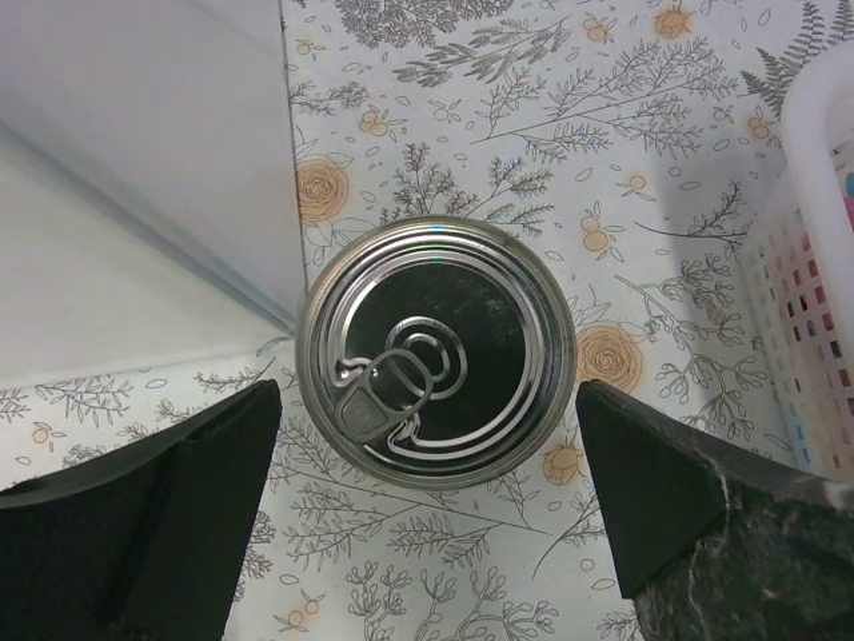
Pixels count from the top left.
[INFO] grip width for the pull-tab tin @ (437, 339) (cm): 8.4
